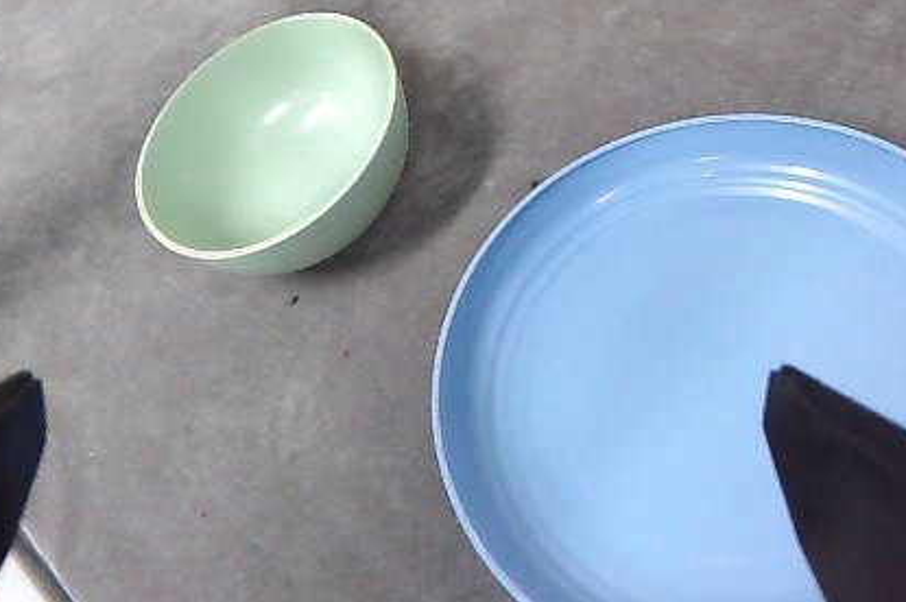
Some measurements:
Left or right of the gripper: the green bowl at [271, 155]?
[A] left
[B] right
[A] left
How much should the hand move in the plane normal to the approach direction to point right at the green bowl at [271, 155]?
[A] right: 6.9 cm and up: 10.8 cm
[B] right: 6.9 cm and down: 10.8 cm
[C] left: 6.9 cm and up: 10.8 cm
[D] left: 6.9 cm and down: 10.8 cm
[D] left: 6.9 cm and down: 10.8 cm
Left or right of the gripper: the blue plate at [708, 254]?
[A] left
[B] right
[B] right
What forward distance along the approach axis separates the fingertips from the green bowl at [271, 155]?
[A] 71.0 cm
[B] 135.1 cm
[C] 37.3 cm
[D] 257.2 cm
[C] 37.3 cm
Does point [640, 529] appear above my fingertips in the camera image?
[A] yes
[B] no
[B] no
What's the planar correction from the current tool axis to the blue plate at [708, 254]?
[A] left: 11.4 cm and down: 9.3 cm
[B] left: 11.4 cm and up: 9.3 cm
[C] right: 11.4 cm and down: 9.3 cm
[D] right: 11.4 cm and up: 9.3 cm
[C] right: 11.4 cm and down: 9.3 cm
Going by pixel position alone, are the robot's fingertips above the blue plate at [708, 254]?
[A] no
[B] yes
[A] no
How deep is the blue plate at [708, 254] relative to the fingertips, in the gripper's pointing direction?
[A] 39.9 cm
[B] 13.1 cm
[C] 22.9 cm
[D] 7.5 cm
[C] 22.9 cm
